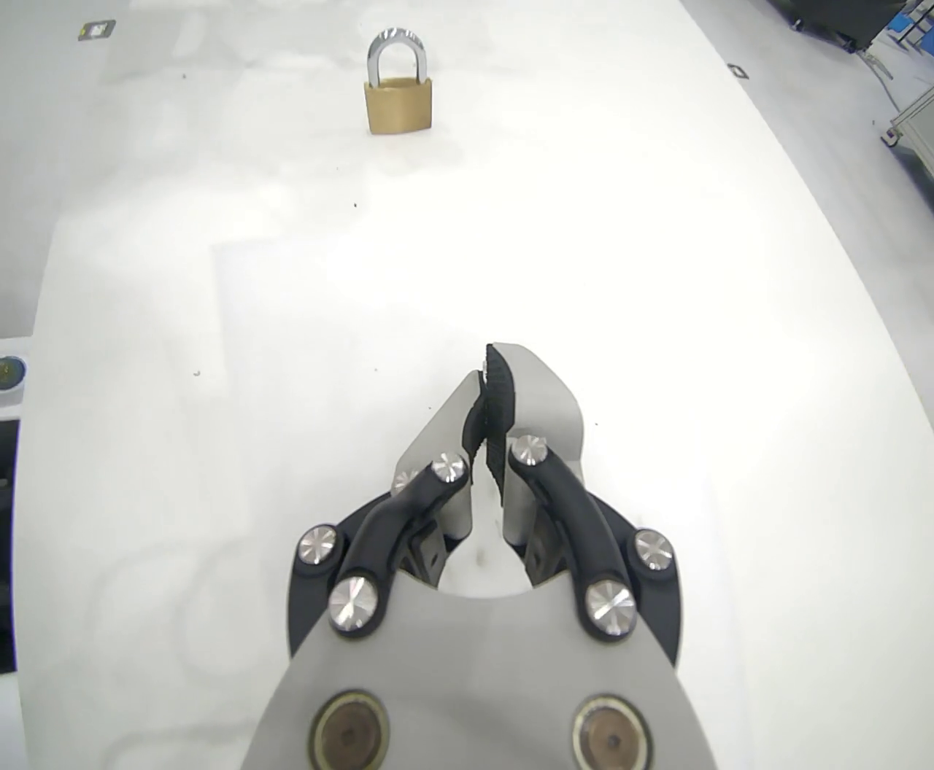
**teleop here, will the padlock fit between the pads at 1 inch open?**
no

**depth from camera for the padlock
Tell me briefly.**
Maybe 9.1 inches.

